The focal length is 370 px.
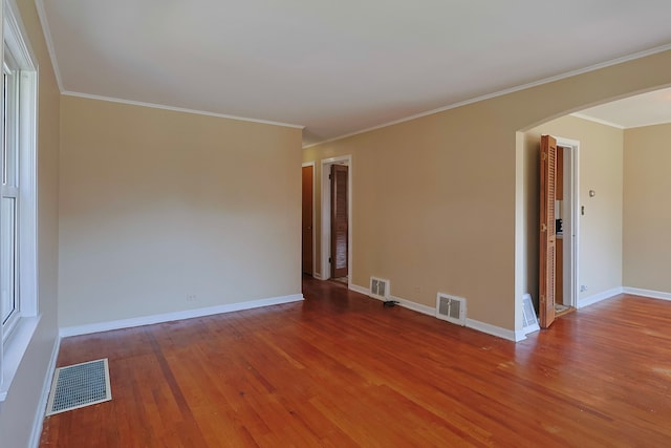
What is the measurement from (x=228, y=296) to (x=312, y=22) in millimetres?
3435

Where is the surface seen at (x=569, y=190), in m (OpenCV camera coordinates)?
(2.98, -0.43, 4.71)

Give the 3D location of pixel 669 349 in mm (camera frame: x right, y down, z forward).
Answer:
(3043, 1147, 3371)

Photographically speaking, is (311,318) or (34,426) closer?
(34,426)

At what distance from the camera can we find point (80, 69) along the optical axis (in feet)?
10.3

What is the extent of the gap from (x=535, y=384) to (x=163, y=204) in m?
4.02

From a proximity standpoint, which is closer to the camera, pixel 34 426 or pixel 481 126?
pixel 34 426

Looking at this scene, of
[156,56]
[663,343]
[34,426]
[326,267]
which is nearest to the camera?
[34,426]

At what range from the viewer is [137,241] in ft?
13.4

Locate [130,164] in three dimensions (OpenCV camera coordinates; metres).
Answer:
(-2.24, -0.65, 4.04)

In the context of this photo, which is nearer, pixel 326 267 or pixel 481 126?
pixel 481 126

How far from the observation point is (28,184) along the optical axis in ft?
7.09

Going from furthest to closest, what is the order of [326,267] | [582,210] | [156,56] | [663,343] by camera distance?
[326,267], [582,210], [663,343], [156,56]

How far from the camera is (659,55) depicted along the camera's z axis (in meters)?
2.69

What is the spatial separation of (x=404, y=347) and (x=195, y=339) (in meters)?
2.05

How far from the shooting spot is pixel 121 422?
228 centimetres

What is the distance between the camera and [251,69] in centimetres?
309

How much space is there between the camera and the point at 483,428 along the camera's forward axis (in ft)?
7.19

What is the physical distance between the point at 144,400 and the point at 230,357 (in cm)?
81

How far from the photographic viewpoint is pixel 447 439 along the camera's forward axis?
2096 mm

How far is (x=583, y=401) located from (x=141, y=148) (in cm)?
461

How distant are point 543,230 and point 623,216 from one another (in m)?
2.54

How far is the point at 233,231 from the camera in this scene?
4695 mm
